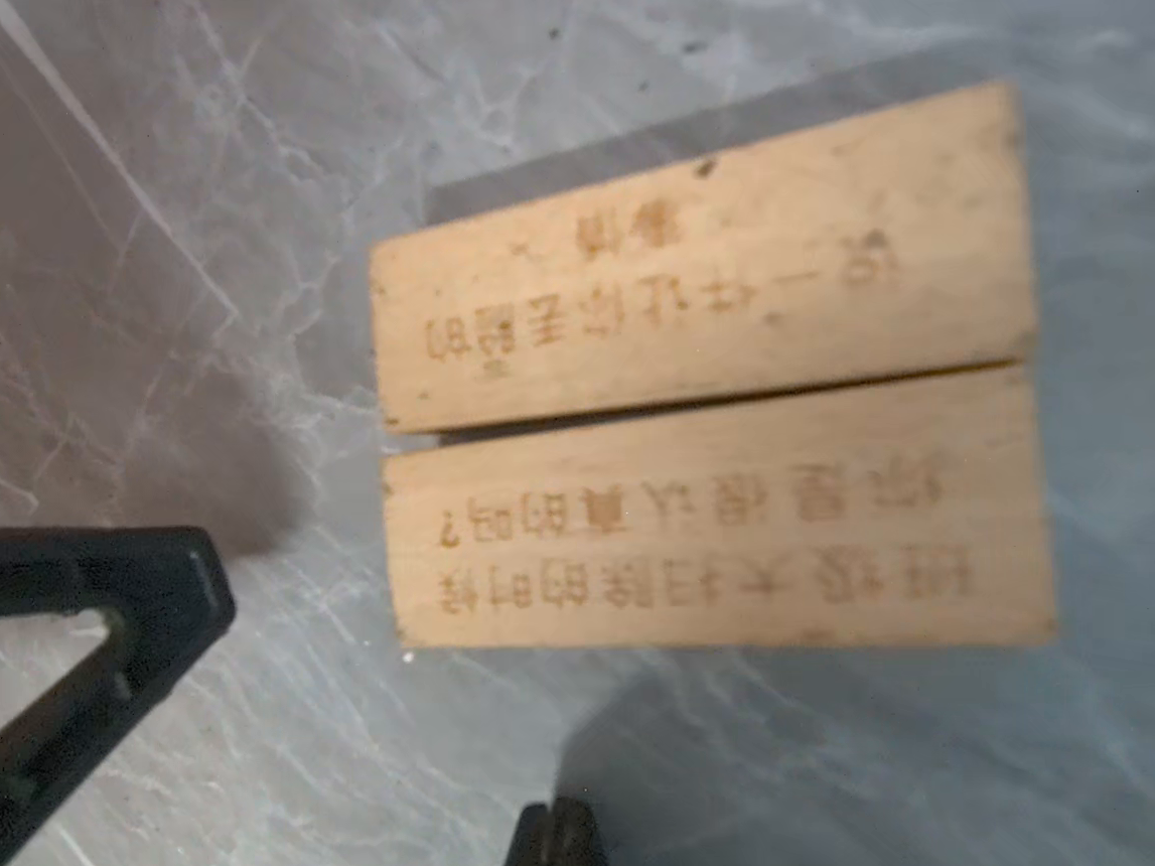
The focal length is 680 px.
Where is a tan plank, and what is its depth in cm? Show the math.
Pixel: (835, 517)
Edges: (390, 570), (1042, 502)
Size in pixels = √((1042 - 390)² + (570 - 502)²) = 656 px
Actual size ≈ 7.4 cm
Depth = focal length · actual size / size in pixels = 680 · 7.4 / 656 = 7.7 cm
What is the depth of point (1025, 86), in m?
0.07
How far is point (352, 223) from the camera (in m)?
0.11
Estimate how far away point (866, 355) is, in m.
0.07
